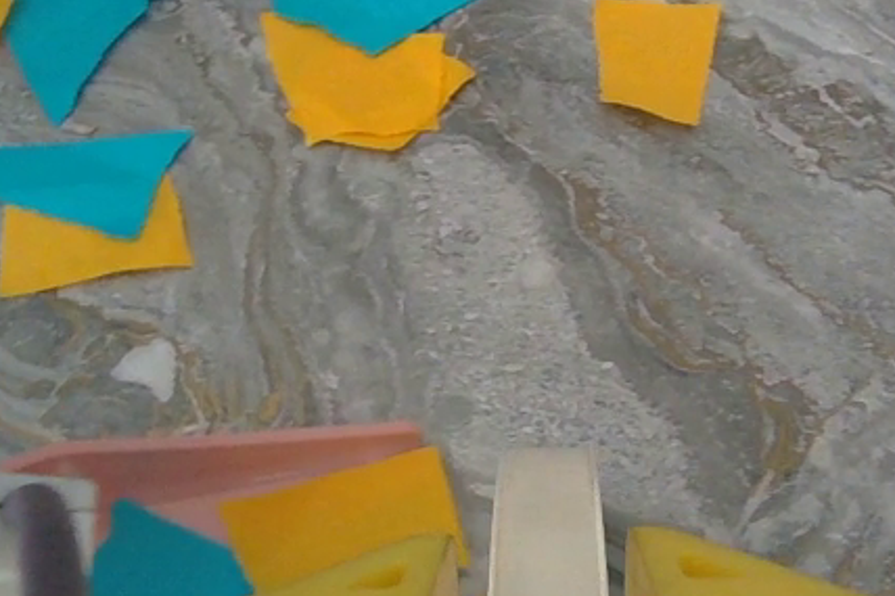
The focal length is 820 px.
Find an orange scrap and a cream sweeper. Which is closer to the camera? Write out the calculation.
Orange scrap: pixel (346, 517), depth ≈ 23.3 cm
Cream sweeper: pixel (548, 534), depth ≈ 9.4 cm
Compare the depths: 9.4 < 23.3
Closer to the camera: cream sweeper
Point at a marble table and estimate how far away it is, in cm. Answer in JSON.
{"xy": [864, 178], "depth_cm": 29.7}
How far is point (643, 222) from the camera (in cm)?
28.6
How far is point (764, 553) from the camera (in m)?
0.23
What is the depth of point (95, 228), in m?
0.28
